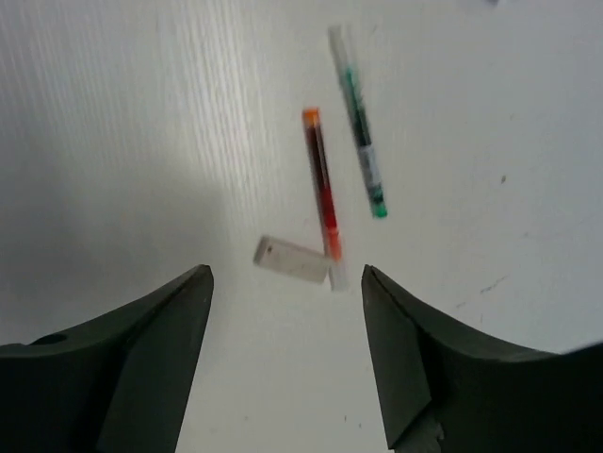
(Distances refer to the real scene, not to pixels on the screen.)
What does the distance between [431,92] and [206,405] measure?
0.301m

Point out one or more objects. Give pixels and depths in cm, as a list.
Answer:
- red pen (320,184): 26.9 cm
- small white block (293,261): 27.2 cm
- green pen (360,124): 26.8 cm

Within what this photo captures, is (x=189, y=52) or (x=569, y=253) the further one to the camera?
(x=569, y=253)

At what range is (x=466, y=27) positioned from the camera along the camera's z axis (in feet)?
0.944

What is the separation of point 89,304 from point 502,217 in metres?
0.358

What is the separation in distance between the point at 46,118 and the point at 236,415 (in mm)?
247

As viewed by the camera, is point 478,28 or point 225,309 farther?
point 478,28

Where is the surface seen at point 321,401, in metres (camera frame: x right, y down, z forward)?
(0.018, 0.151, 0.327)

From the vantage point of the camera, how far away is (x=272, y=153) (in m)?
0.253

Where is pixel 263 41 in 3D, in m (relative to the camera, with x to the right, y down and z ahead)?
(-0.024, -0.121, 0.233)

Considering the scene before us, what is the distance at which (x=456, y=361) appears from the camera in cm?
6.1

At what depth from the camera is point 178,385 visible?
11.2 centimetres

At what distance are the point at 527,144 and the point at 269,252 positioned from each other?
26.8 centimetres

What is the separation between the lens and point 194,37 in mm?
217

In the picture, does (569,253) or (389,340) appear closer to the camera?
(389,340)

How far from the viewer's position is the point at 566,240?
0.406m

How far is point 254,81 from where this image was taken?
9.33 inches

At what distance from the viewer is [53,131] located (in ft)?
0.665
